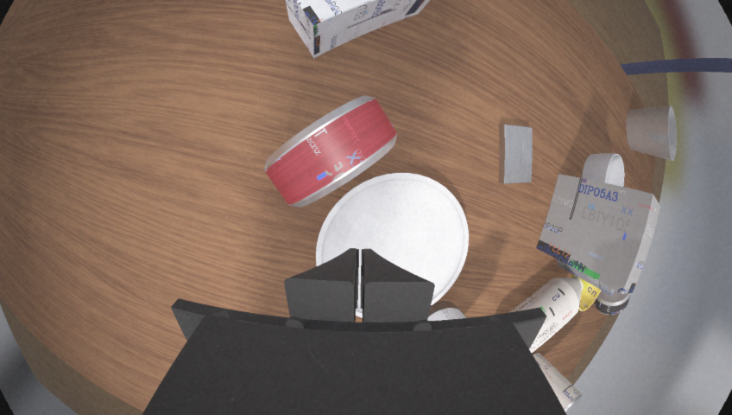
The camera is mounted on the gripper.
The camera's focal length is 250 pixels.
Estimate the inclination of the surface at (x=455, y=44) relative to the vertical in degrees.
around 90°

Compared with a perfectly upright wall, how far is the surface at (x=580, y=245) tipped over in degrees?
around 0°

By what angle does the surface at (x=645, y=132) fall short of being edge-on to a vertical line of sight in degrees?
around 5°

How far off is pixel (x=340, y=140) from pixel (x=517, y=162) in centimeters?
around 20.1 centimeters

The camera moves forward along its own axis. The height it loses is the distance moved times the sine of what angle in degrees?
around 73°

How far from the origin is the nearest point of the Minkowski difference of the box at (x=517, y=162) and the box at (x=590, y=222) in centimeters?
around 6.0 centimeters

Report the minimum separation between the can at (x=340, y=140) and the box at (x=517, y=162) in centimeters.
around 13.0 centimeters

